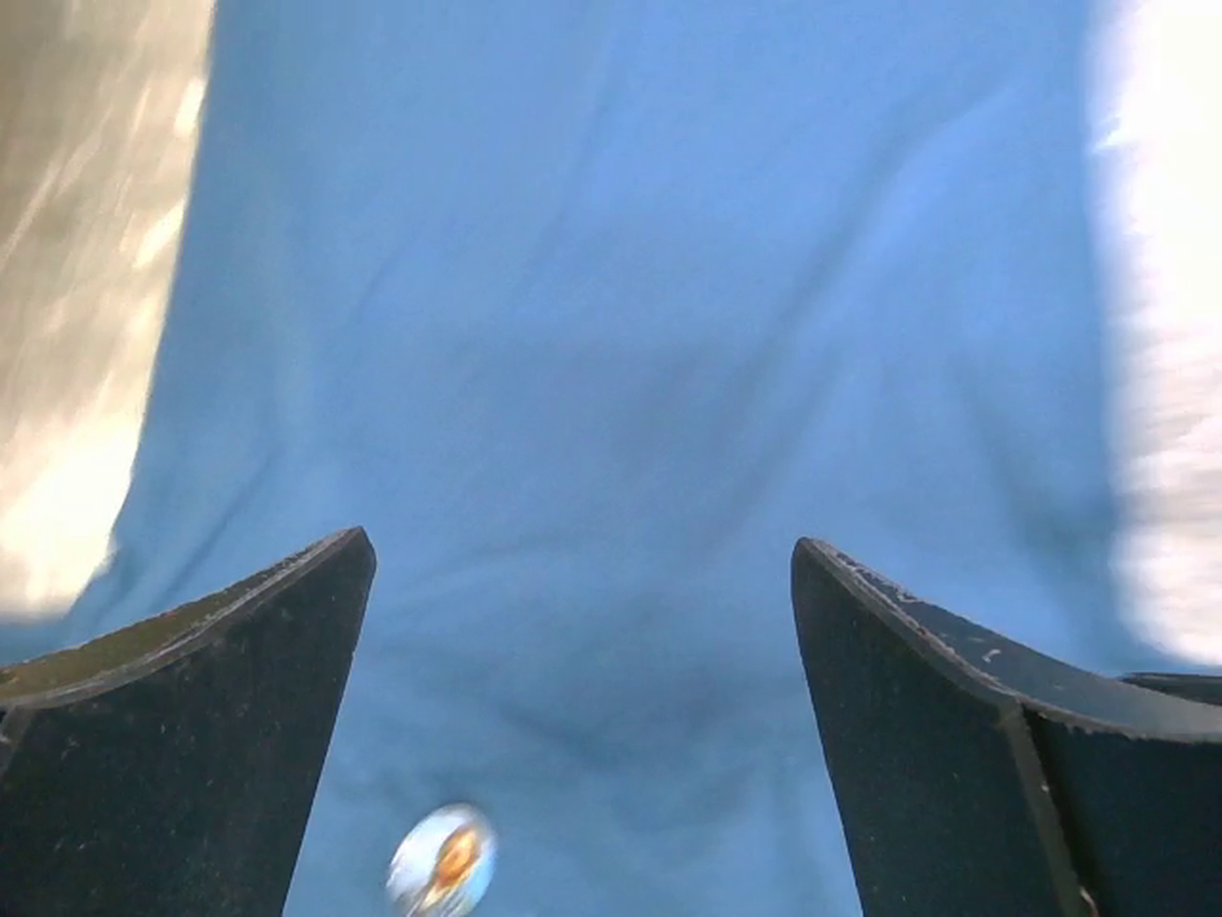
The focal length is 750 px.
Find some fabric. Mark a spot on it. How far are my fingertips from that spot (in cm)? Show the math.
Where the fingertips would meet: at (578, 552), depth ≈ 14.9 cm
Fabric: at (596, 300), depth ≈ 34.5 cm
Forward = object depth − fingertip depth = 34.5 − 14.9 = 19.6 cm
Right of the fingertips ≈ 0.1 cm
Down from the fingertips ≈ -9.3 cm
Straight-line distance = √(forward² + right² + down²) = √(19.6² + 0.1² + (-9.3)²) = 21.7 cm
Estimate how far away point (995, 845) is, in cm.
7.1
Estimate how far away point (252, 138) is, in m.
0.323
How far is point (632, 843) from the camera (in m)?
0.317
